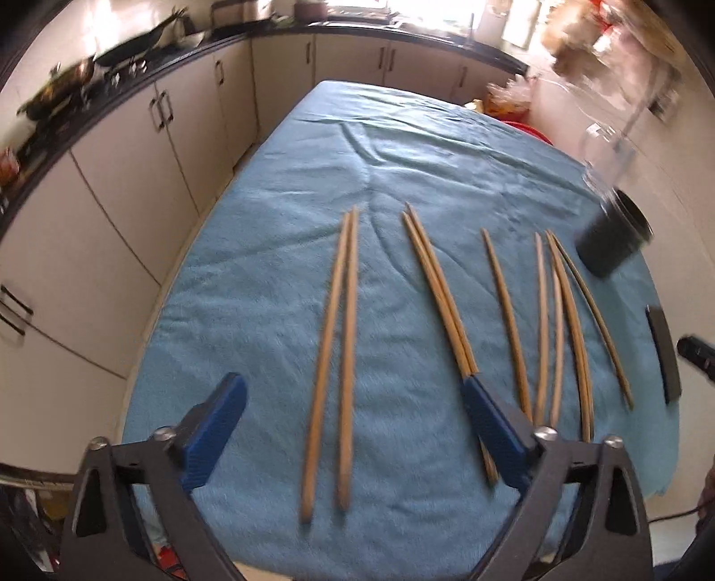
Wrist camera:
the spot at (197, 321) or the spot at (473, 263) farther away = spot at (473, 263)
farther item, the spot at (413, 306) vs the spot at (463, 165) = spot at (463, 165)
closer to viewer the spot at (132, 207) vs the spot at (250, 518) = spot at (250, 518)
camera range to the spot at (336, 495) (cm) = 13.2
